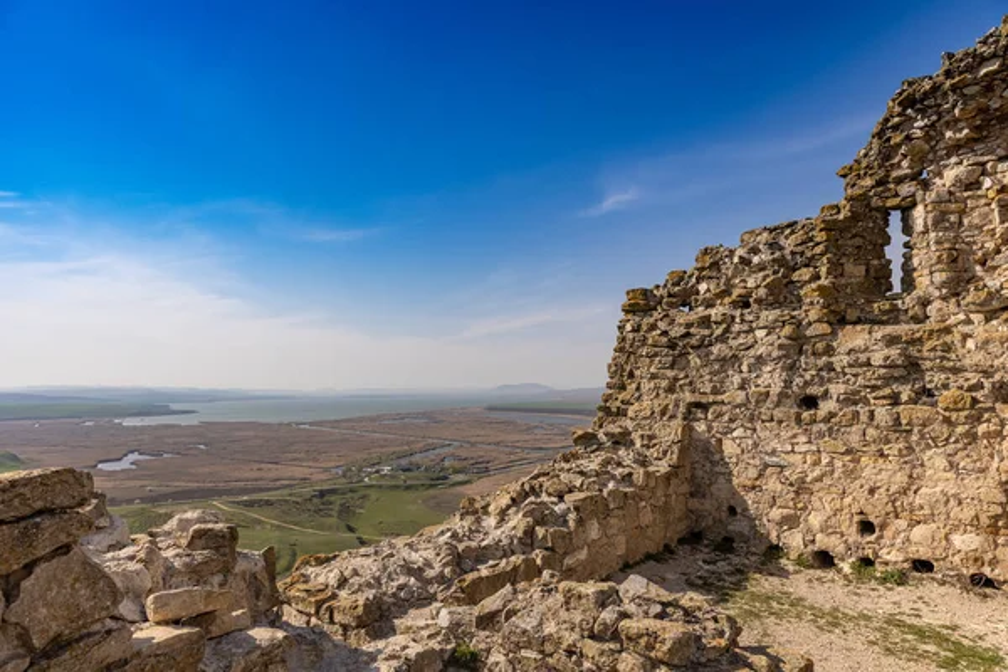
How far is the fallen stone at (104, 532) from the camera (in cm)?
398.4
